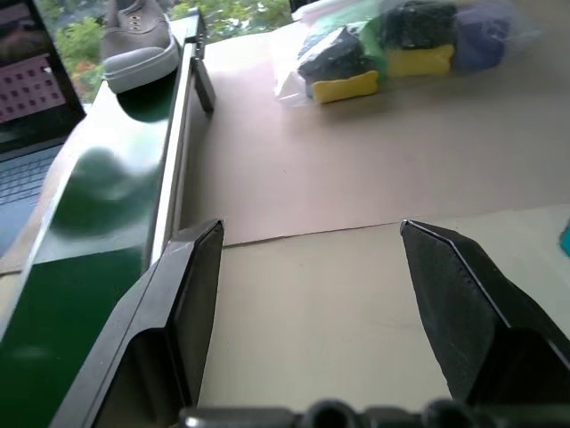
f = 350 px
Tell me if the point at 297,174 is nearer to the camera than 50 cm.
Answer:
yes
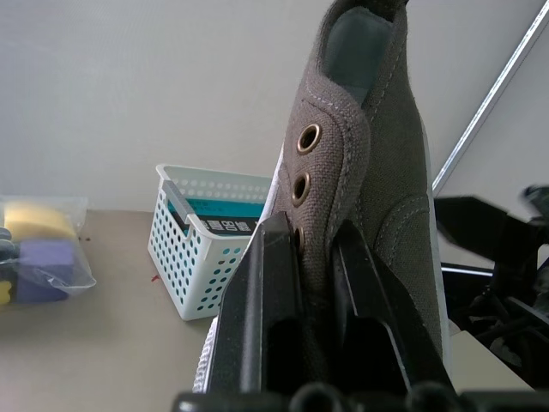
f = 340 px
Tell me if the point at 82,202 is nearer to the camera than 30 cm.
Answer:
no
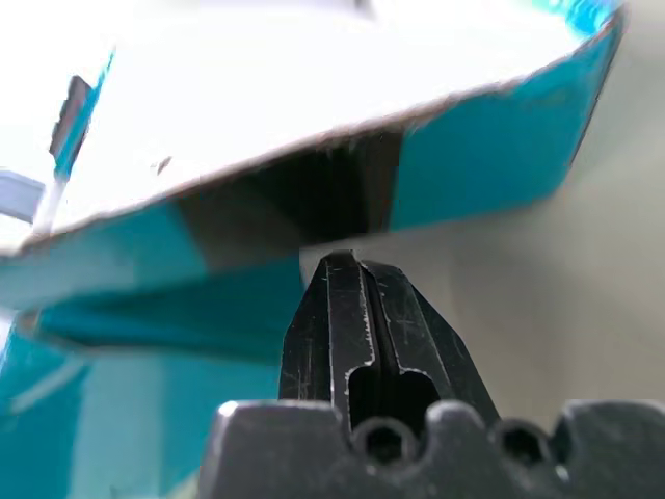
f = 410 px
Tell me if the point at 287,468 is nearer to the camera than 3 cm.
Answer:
no
